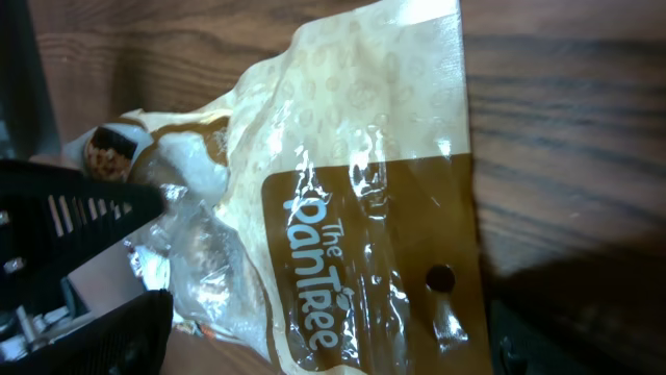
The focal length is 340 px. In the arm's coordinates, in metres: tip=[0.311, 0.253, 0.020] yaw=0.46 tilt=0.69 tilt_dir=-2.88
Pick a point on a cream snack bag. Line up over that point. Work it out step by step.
Cream snack bag: pixel (340, 136)
Where the gripper would land: (362, 284)
Error right in the picture ≈ -0.013 m
Error up in the picture ≈ 0.044 m
Picture right, in the arm's axes = (cos(yaw), sin(yaw)) = (cos(0.46), sin(0.46)) = (0.896, 0.444)
Picture up, in the arm's axes = (-sin(yaw), cos(yaw)) = (-0.444, 0.896)
Move = error right · picture right + error up · picture up = -0.013 · (0.896, 0.444) + 0.044 · (-0.444, 0.896) = (-0.031, 0.034) m
Target = tip + move = (0.311, 0.253) + (-0.031, 0.034) = (0.280, 0.287) m
Distance to move = √((-0.031)² + 0.034²) = 0.046 m
Already lined up (within 0.02 m)? 0.046 ≥ 0.02, so no
